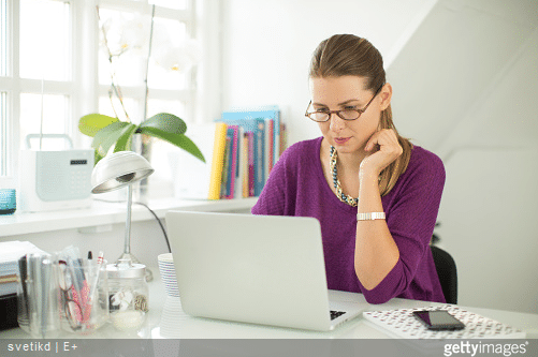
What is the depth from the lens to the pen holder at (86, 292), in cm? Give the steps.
Opposite edges: (81, 258), (86, 334)
Actual size across the view: about 16.0 cm
Size in pixels = sqrt((86 - 81)^2 + (334 - 258)^2) = 76 px
Focal length: about 570 px
Distance = focal length * actual size / size in pixels = 570 * 16.0 / 76 = 120.0 cm
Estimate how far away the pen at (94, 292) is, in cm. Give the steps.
Opposite edges: (91, 251), (91, 320)
Actual size across the view: about 14.8 cm
Size in pixels = 320 - 251 = 69 px
Distance = focal length * actual size / size in pixels = 570 * 14.8 / 69 = 122.3 cm
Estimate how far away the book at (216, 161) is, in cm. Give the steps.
Opposite edges: (221, 122), (214, 200)
Actual size across the view: about 31.9 cm
Size in pixels = sqrt((221 - 214)^2 + (200 - 122)^2) = 78 px
Distance = focal length * actual size / size in pixels = 570 * 31.9 / 78 = 233.1 cm
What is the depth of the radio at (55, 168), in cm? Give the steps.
Opposite edges: (54, 133), (54, 211)
Actual size across the view: about 25.8 cm
Size in pixels = 211 - 133 = 78 px
Distance = focal length * actual size / size in pixels = 570 * 25.8 / 78 = 188.5 cm
